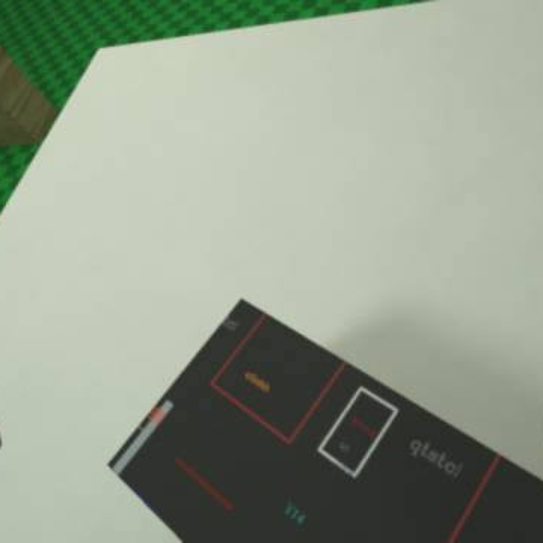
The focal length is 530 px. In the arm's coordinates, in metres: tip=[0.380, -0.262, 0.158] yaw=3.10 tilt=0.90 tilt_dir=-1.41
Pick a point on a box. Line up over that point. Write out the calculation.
Box: pixel (325, 456)
Where the gripper would land if lowered straight down: (349, 489)
Gap right in the image ~ -0.006 m
Gap up in the image ~ 0.010 m
Image right, in the arm's axes = (cos(yaw), sin(yaw)) = (cos(3.10), sin(3.10)) = (-0.999, 0.042)
Image up, in the arm's axes = (-sin(yaw), cos(yaw)) = (-0.042, -0.999)
Move = gap right * image right + gap up * image up = -0.006 * (-0.999, 0.042) + 0.010 * (-0.042, -0.999) = (0.006, -0.010) m
Target = tip + move = (0.380, -0.262) + (0.006, -0.010) = (0.386, -0.272) m
Distance to move = sqrt(0.006**2 + (-0.010)**2) = 0.012 m
Already lined up (within 0.02 m)? 0.012 < 0.02, so yes
